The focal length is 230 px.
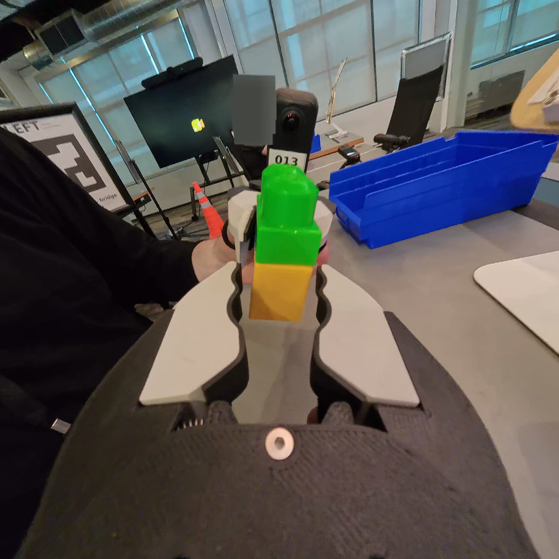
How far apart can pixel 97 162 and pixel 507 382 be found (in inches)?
40.58

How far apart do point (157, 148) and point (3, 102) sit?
2.702 m

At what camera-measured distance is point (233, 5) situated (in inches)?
146.85

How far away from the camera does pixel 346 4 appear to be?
3.704m

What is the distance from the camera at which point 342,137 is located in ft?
6.628

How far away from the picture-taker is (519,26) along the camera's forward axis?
3.557 metres

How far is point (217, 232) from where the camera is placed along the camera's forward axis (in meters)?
2.944

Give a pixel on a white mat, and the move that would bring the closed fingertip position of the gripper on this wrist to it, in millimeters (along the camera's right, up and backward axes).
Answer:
(529, 290), offset (269, -20, -108)

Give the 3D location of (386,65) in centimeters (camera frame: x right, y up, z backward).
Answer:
(186.2, 371.7, -408.2)

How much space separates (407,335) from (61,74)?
6771 millimetres

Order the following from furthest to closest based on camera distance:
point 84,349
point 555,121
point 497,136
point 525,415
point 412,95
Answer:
point 412,95, point 497,136, point 84,349, point 555,121, point 525,415

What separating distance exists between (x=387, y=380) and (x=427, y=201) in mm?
388

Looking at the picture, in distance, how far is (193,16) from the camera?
11.957 feet

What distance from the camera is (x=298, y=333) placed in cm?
30.2

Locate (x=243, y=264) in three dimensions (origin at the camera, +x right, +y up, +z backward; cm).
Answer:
(-3.1, 1.3, -20.1)

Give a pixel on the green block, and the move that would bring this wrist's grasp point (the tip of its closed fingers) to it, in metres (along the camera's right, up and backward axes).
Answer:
[287, 236], offset (0.003, 0.012, 0.038)

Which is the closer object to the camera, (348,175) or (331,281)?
(331,281)

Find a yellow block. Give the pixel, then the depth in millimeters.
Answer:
(279, 290), 127 millimeters

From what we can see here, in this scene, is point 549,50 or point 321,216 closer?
point 321,216

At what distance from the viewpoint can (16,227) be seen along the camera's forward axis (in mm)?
249
